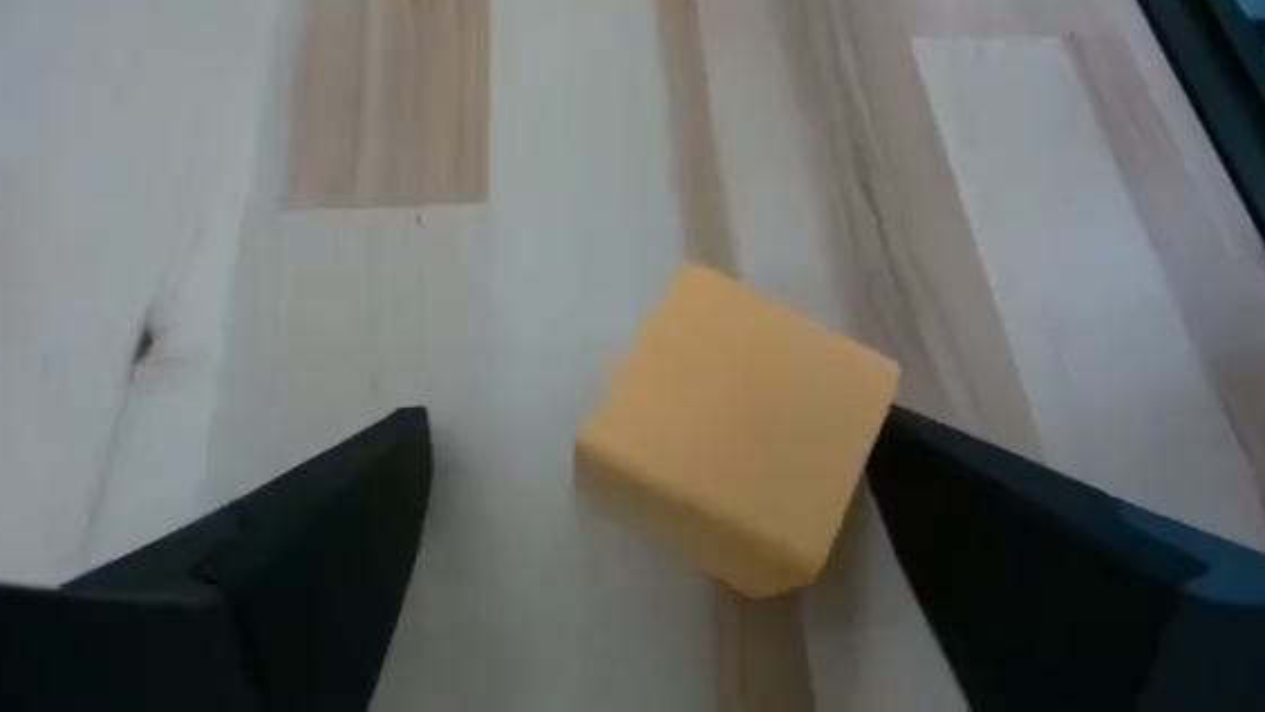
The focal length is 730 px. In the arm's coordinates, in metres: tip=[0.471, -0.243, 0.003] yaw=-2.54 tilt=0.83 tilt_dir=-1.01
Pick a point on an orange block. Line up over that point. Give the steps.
Orange block: pixel (733, 431)
Going straight down, the gripper lands at: (649, 443)
Offset right in the picture ≈ 0.006 m
Offset up in the picture ≈ -0.007 m
Picture right, in the arm's axes = (cos(yaw), sin(yaw)) = (cos(-2.54), sin(-2.54)) = (-0.824, -0.566)
Picture up, in the arm's axes = (-sin(yaw), cos(yaw)) = (0.566, -0.824)
Move = offset right × picture right + offset up × picture up = 0.006 × (-0.824, -0.566) + (-0.007) × (0.566, -0.824) = (-0.009, 0.002) m
Goal = tip + move = (0.471, -0.243) + (-0.009, 0.002) = (0.462, -0.241) m
Distance to move = √((-0.009)² + 0.002²) = 0.009 m
Lined up before the move (within 0.02 m)? 0.009 < 0.02, so yes
